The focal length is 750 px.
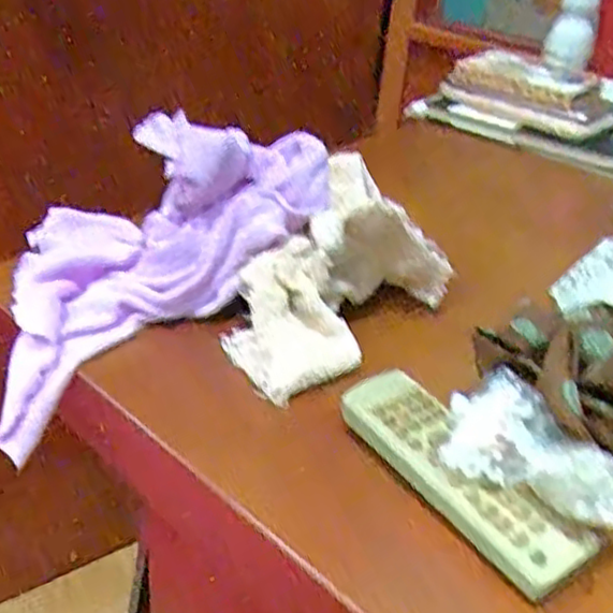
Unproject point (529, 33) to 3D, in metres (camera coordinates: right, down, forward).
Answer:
(0.272, -0.332, 0.915)

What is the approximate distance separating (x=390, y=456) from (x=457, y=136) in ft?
1.538

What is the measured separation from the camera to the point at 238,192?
1.385 ft

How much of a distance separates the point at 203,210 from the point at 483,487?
0.700 feet

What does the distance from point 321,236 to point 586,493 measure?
0.178 metres

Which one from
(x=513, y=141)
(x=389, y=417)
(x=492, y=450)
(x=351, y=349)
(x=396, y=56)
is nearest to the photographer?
(x=492, y=450)

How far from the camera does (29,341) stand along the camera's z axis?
0.389 m

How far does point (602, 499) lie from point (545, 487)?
0.070 feet

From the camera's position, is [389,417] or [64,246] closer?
[389,417]

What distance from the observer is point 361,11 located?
99.8 centimetres

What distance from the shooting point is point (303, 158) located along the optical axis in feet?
1.442

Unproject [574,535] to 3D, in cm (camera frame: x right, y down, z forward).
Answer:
(10.7, 9.1, 30.0)

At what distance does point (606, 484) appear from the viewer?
0.286 metres

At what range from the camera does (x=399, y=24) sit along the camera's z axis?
1026 mm

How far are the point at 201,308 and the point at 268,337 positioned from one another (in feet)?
0.210

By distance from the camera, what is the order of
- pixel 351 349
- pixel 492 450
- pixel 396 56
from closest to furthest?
1. pixel 492 450
2. pixel 351 349
3. pixel 396 56

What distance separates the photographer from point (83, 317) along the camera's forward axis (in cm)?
40.9

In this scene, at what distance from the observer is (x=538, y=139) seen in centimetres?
70.3

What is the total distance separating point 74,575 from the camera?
1.143 m

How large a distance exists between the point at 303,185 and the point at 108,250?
0.120 metres

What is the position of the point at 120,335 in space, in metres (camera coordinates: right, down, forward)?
(-0.102, 0.016, 0.407)

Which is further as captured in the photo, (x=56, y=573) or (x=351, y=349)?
(x=56, y=573)

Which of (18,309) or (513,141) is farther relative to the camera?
(513,141)
